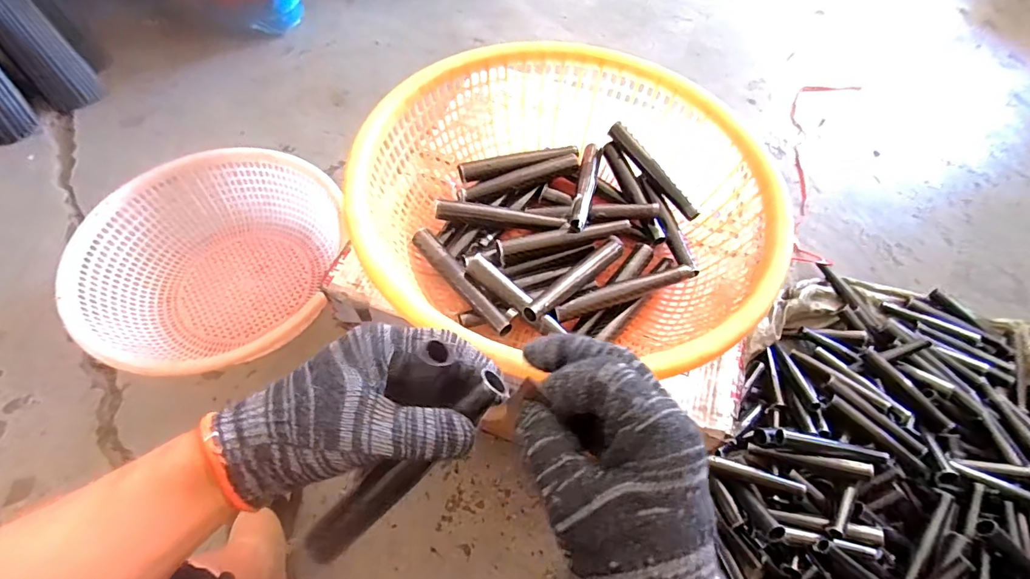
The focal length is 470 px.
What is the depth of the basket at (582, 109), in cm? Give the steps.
Edges: (344, 215), (792, 215)
Real span ≈ 47.4 cm
Apparent span = 792 − 344 = 448 px
Distance = focal length × real span ÷ apparent span = 470 × 47.4 ÷ 448 = 49.7 cm
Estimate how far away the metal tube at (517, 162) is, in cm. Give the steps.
Edges: (459, 174), (578, 152)
Real span ≈ 14.4 cm
Apparent span = √((578 − 459)² + (174 − 152)²) = 121 px
Distance = focal length × real span ÷ apparent span = 470 × 14.4 ÷ 121 = 55.9 cm
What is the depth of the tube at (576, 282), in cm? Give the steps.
Edges: (524, 318), (622, 242)
Real span ≈ 12.6 cm
Apparent span = √((622 − 524)² + (318 − 242)²) = 124 px
Distance = focal length × real span ÷ apparent span = 470 × 12.6 ÷ 124 = 47.8 cm
